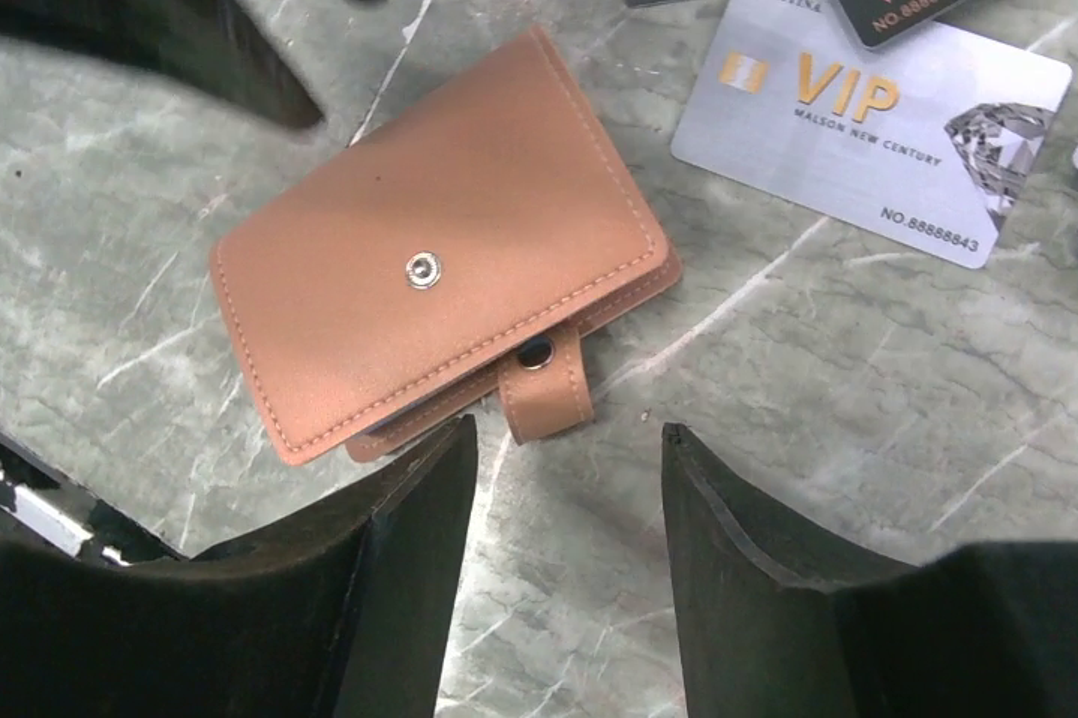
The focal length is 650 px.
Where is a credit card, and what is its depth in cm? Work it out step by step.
Location: (873, 125)
Endpoints: (713, 39), (1032, 161)
Size in pixels = sqrt((1032 - 713)^2 + (161 - 39)^2) = 342 px
Actual size: about 8.6 cm
Depth = focal length * actual size / size in pixels = 650 * 8.6 / 342 = 16.3 cm
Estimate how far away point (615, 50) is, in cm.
17.8
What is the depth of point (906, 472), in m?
0.166
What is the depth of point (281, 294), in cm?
15.9
